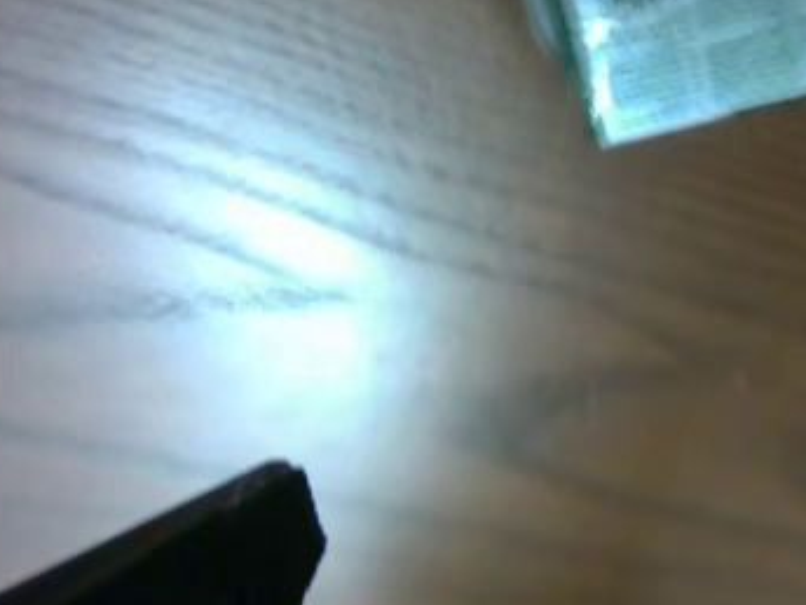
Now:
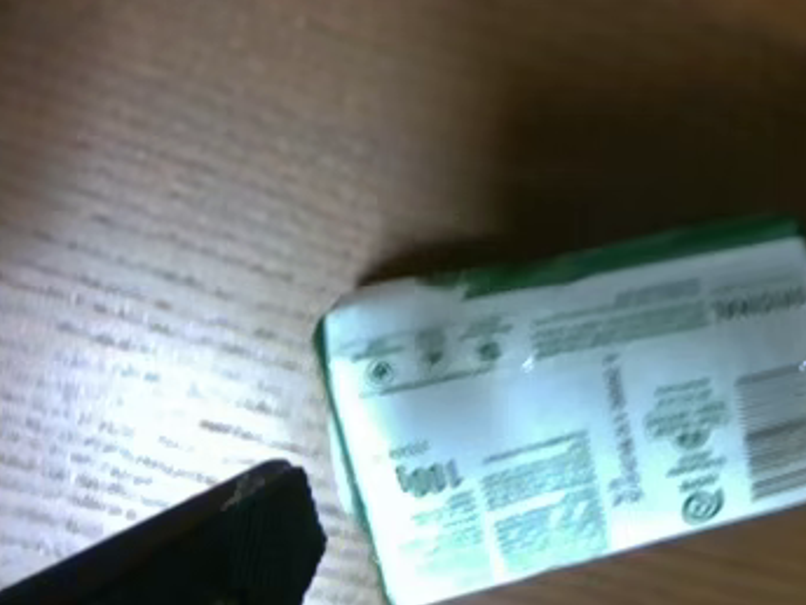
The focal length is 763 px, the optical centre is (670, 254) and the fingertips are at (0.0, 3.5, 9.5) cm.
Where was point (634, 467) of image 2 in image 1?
out of view
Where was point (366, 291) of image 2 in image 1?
out of view
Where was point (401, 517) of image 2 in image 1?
[614, 31]
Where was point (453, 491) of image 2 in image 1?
[667, 5]
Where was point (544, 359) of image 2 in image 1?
out of view
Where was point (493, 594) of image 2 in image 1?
[683, 145]
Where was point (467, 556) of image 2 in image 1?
[680, 82]
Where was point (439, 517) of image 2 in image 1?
[653, 34]
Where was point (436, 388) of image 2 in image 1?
out of view
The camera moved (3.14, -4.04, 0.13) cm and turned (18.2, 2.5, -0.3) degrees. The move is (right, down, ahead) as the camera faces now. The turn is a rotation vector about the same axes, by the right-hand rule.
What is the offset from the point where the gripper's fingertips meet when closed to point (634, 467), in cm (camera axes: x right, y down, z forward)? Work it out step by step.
In image 1: out of view, so can't triangulate
Depth ≈ 13.8 cm
Right of the camera = (x - centre x) * depth / focal length = (634 - 670) * 13.8 / 763 = -0.7 cm
Down from the camera = (y - centre y) * depth / focal length = (467 - 254) * 13.8 / 763 = 3.9 cm
From the fingertips = (right, down, depth) - fingertips = (-0.7, 3.9, 13.8) - (0.0, 3.5, 9.5) = (-0.7, 0.4, 4.3) cm
Would the fingertips close on that exact spot? no
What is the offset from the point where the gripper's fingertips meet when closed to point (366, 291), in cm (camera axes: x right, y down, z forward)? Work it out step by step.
In image 1: out of view, so can't triangulate
Depth ≈ 12.9 cm
Right of the camera = (x - centre x) * depth / focal length = (366 - 670) * 12.9 / 763 = -5.1 cm
Down from the camera = (y - centre y) * depth / focal length = (291 - 254) * 12.9 / 763 = 0.6 cm
From the fingertips = (right, down, depth) - fingertips = (-5.1, 0.6, 12.9) - (0.0, 3.5, 9.5) = (-5.1, -2.9, 3.4) cm
Would the fingertips close on that exact spot? no
